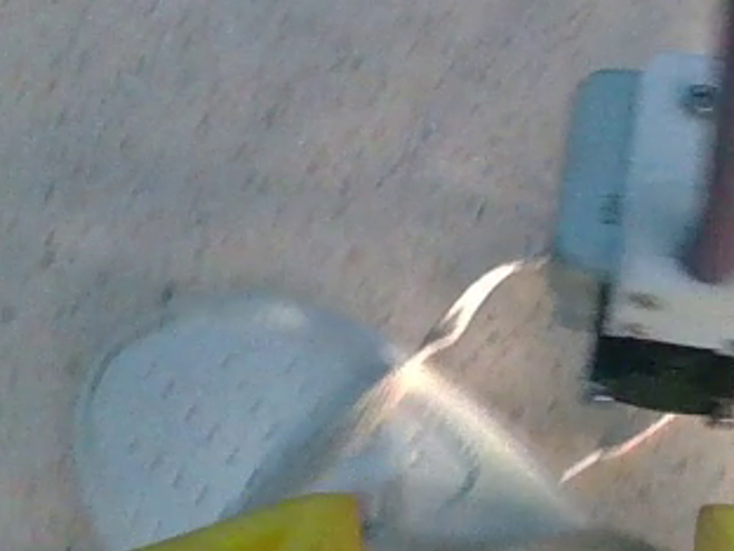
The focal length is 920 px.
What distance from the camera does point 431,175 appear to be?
31.0 centimetres

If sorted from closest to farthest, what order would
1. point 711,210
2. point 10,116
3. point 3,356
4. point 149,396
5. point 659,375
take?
point 711,210 → point 659,375 → point 149,396 → point 3,356 → point 10,116

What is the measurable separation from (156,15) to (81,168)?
0.061 m

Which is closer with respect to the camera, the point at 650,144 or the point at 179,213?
the point at 650,144

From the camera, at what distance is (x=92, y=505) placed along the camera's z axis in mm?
251

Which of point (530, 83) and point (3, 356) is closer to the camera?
point (3, 356)

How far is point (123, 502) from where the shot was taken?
0.765ft

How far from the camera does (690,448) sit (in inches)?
11.09

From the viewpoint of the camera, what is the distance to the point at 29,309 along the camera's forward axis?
299mm

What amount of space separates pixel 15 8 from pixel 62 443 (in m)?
0.150

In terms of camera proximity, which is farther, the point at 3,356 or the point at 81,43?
the point at 81,43

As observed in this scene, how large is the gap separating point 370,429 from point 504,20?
0.562 feet

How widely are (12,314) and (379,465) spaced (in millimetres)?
139

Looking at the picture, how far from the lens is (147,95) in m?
0.320

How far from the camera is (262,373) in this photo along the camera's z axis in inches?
9.31

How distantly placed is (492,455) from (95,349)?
128mm

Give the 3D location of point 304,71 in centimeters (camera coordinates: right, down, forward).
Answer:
(-2.1, -7.1, 32.2)

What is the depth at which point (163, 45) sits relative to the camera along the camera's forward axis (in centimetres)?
32.5

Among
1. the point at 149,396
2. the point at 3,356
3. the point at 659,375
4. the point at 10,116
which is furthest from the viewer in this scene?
the point at 10,116

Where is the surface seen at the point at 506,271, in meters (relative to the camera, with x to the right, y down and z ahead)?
(0.046, -0.001, 0.299)

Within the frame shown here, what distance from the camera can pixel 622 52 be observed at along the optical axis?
32.3 cm

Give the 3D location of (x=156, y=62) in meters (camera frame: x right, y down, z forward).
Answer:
(-0.071, -0.073, 0.324)

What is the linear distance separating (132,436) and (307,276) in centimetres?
8.5
